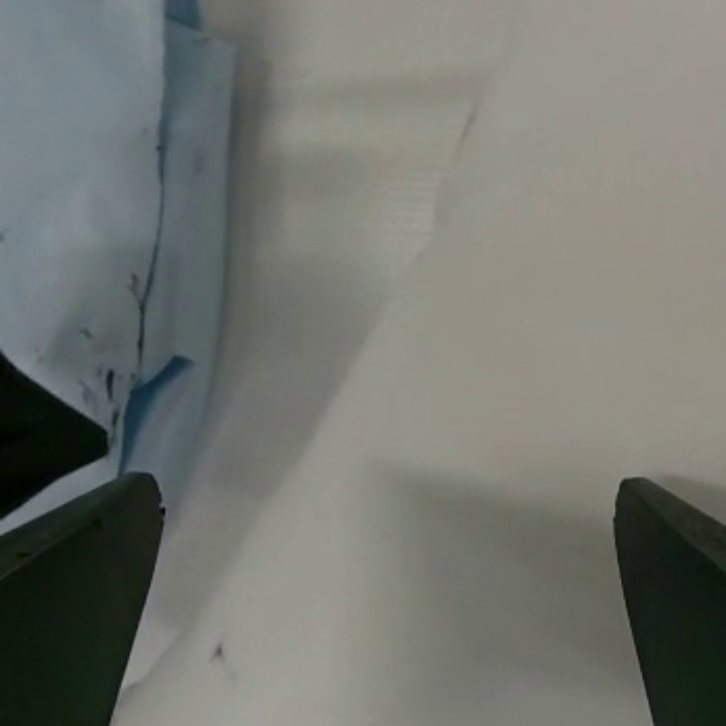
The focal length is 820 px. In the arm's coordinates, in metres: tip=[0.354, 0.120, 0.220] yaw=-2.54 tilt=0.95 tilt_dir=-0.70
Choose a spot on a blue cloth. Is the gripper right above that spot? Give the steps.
Blue cloth: at (59, 149)
Where the gripper would land: (457, 477)
Gap right in the image: about -0.236 m
Gap up in the image: about 0.137 m
Image right, in the arm's axes = (cos(yaw), sin(yaw)) = (cos(-2.54), sin(-2.54)) = (-0.824, -0.566)
Image up, in the arm's axes = (-sin(yaw), cos(yaw)) = (0.566, -0.824)
Move = gap right * image right + gap up * image up = -0.236 * (-0.824, -0.566) + 0.137 * (0.566, -0.824) = (0.272, 0.021) m
New position = tip + move = (0.354, 0.120) + (0.272, 0.021) = (0.626, 0.141) m
Distance to move = sqrt(0.272^2 + 0.021^2) = 0.273 m
Lined up (within 0.02 m)? 0.273 >= 0.02, so no
